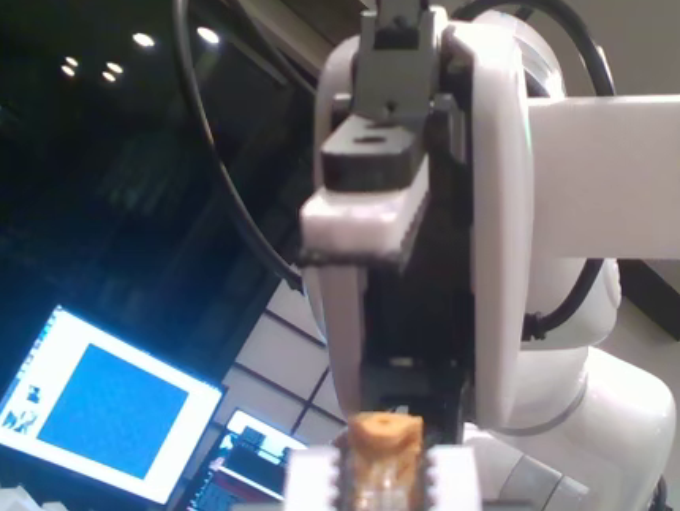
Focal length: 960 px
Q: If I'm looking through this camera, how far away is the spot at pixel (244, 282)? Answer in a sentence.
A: Its depth is about 304 centimeters.
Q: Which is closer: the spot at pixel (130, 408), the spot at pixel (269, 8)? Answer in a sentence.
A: It looks like the spot at pixel (130, 408) is nearer.
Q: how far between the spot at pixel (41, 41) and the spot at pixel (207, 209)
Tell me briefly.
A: Best guess: 66 centimeters.
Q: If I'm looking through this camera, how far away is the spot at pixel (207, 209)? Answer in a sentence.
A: It's about 298 centimeters away.
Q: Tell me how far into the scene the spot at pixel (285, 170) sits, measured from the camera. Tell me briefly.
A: Estimated at 315 centimeters.
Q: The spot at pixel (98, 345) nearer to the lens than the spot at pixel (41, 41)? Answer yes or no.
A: yes
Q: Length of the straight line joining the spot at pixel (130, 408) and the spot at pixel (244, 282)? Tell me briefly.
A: approx 93 centimeters
